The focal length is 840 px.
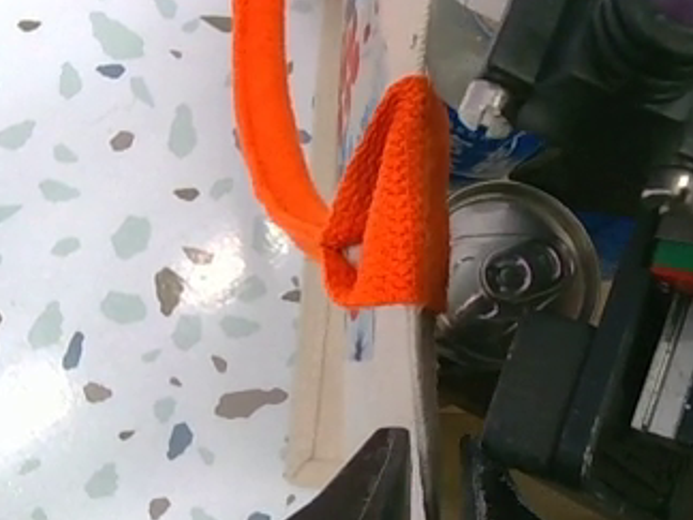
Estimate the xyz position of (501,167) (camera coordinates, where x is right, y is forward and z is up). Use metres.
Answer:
(0.047, 0.249, 0.028)

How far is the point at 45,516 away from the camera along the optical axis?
363mm

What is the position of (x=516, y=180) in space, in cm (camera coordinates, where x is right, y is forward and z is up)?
(4.9, 23.8, 2.3)

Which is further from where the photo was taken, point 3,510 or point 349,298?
point 3,510

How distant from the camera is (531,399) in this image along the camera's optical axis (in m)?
0.120

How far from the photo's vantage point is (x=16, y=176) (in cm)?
38.2

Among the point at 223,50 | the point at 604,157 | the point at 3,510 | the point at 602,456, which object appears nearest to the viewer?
the point at 604,157

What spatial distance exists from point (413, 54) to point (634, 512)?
8.7 centimetres

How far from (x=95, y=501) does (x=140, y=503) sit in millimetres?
18

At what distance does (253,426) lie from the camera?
37.7 cm

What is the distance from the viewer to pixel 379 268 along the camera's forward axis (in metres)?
0.141

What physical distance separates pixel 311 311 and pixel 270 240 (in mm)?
37

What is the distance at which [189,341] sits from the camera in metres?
0.380

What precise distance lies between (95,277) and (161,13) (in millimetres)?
122

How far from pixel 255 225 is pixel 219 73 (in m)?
0.072

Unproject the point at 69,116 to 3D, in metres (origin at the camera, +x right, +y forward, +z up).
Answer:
(-0.118, 0.388, 0.062)

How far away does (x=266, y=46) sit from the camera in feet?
0.849

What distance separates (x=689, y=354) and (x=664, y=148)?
43mm

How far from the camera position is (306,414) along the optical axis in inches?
14.74

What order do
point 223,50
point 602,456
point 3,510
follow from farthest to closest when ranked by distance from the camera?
point 223,50
point 3,510
point 602,456

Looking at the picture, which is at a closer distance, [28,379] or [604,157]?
[604,157]

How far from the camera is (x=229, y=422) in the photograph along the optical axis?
37.6 centimetres

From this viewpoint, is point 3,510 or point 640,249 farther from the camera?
point 3,510
